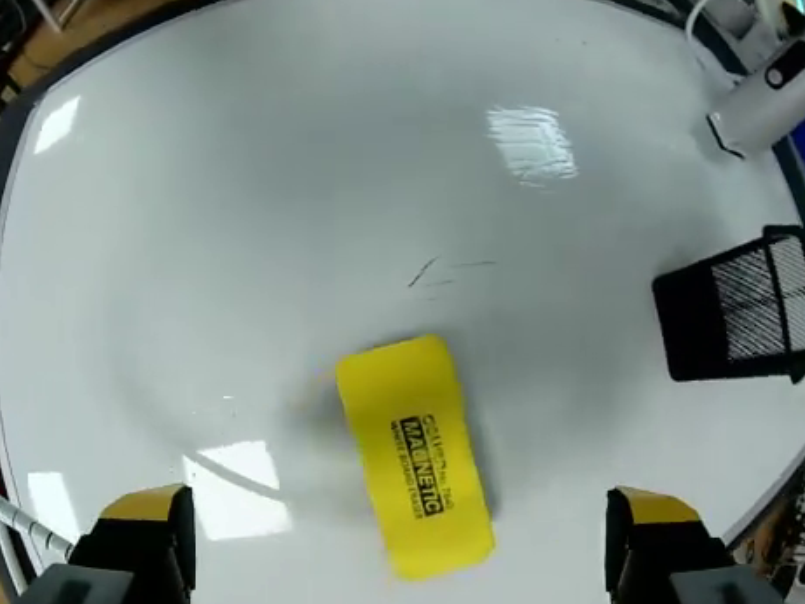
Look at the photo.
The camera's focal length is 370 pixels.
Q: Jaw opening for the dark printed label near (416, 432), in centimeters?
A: Approximately 2 cm.
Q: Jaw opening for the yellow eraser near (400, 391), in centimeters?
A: Approximately 5 cm.
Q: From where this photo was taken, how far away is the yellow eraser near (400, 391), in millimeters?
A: About 151 mm.
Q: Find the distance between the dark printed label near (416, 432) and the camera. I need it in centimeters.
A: It's roughly 15 cm from the lens.
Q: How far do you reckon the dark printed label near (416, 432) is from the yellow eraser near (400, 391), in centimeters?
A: I'd say 2 cm.
